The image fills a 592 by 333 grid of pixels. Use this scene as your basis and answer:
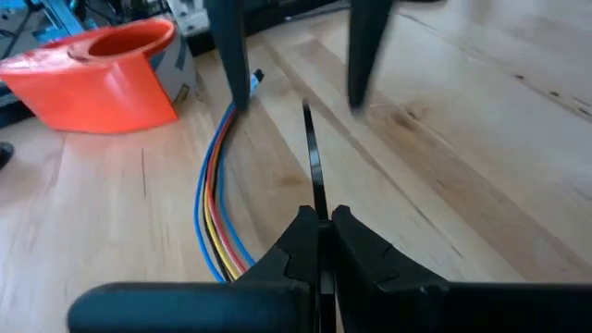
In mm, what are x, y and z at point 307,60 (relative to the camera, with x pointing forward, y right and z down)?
(292, 9, -106)

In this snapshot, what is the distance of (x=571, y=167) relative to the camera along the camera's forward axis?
164 millimetres

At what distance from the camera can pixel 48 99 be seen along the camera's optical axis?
255 millimetres

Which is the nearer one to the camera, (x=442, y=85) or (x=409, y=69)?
(x=442, y=85)

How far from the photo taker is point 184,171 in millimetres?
218

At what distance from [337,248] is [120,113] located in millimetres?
241

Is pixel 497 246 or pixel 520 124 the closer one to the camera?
pixel 497 246

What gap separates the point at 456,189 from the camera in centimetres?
16.8

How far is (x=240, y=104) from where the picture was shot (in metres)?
0.122

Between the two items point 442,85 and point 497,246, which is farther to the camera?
point 442,85

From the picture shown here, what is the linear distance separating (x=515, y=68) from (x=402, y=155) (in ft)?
0.420

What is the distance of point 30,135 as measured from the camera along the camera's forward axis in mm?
293

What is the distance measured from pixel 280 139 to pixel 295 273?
168 mm

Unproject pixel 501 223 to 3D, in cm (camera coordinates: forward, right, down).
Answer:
(15.1, 10.3, 2.7)

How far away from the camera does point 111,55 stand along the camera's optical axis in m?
0.273

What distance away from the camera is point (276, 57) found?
1.005 ft

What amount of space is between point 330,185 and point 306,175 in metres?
0.018

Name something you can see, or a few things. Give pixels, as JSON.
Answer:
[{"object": "cables", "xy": [212, 208]}, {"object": "thin black zip tie", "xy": [313, 158]}]
